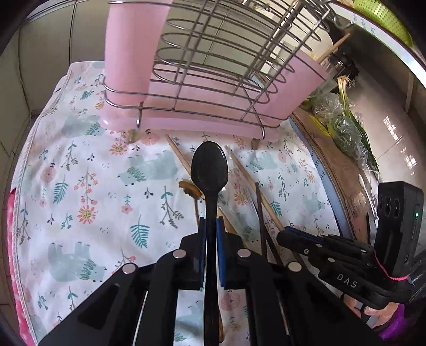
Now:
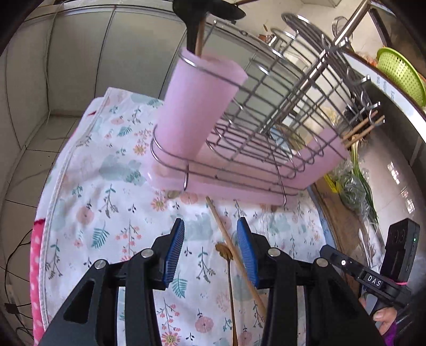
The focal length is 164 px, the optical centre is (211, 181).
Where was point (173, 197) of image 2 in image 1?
[134, 140]
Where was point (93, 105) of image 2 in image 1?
[60, 83]
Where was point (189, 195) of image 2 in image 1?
[150, 136]
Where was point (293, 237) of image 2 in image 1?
[281, 176]
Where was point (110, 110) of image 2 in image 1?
[75, 82]
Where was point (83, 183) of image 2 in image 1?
[48, 147]
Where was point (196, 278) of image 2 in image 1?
[160, 223]
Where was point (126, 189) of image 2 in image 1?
[86, 141]
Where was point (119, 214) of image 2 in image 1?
[78, 165]
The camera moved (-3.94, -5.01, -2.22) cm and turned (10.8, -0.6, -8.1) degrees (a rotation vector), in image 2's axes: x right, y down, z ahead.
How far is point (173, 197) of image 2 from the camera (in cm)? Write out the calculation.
Same point in image 1: (134, 140)
Lens distortion: too large to triangulate
Depth ≈ 21.8 cm
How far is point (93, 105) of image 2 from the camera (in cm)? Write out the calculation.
Same point in image 1: (60, 83)
Lens distortion: too large to triangulate
Depth ≈ 22.9 cm
